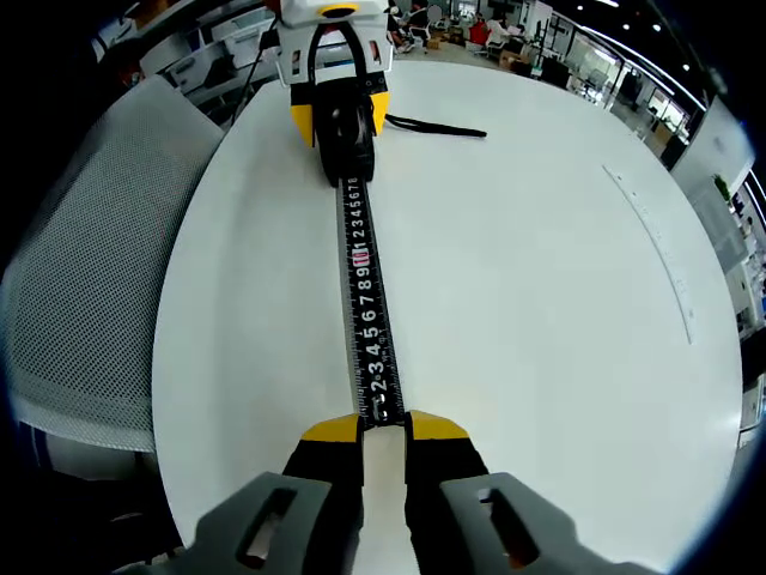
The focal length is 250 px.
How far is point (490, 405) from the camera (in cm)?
13.2
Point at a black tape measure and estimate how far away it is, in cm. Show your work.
Position in the image: (368, 330)
Edges: (344, 305), (385, 299)
Apparent span = sqrt((385 - 344)^2 + (305 - 299)^2) = 41 px
Physical span: about 2.4 cm
Distance from the camera = focal length * physical span / apparent span = 250 * 2.4 / 41 = 14.6 cm
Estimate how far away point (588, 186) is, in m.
0.218
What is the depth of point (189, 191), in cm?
23.1
